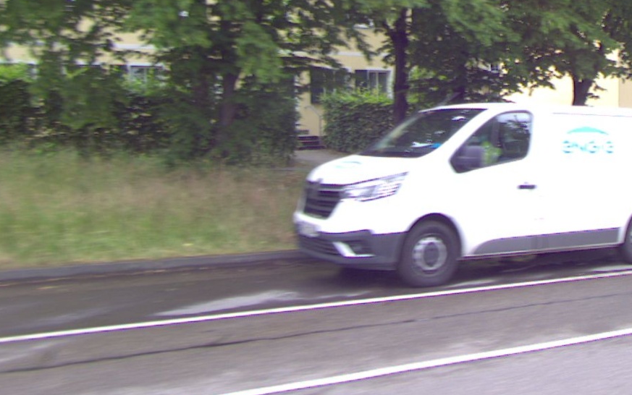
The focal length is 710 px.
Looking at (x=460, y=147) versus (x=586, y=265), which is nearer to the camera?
(x=460, y=147)

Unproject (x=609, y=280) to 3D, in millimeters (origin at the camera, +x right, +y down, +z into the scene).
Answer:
(3154, 874, 7364)

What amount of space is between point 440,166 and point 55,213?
4.89 meters

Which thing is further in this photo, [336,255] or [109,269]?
[109,269]

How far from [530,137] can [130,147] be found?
12.9 m

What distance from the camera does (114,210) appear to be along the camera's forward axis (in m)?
9.84

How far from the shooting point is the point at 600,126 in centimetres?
814

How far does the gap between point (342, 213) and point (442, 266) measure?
48.0 inches

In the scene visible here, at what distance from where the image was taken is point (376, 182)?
719 cm

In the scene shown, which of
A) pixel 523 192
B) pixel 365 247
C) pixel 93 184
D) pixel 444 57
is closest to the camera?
pixel 365 247

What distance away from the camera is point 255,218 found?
10.4 meters

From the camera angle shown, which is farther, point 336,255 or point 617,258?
point 617,258

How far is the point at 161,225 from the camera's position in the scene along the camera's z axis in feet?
31.6

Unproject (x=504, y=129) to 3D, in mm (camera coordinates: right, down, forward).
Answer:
(2341, -809, 8578)

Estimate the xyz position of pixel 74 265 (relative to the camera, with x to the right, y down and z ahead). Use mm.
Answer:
(-2534, 682, 8335)

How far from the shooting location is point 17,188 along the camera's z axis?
32.0 feet

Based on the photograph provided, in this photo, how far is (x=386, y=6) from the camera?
912 cm

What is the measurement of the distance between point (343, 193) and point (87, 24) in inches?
278

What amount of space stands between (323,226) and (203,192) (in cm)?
395

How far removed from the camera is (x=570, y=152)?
7.98 metres

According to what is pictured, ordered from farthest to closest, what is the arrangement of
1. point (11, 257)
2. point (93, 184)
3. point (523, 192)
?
point (93, 184) → point (11, 257) → point (523, 192)

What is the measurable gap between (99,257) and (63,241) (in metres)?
0.56

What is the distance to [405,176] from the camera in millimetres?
7222
